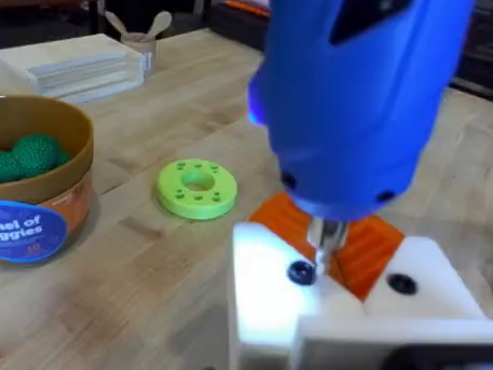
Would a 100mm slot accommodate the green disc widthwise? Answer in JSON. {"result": true}
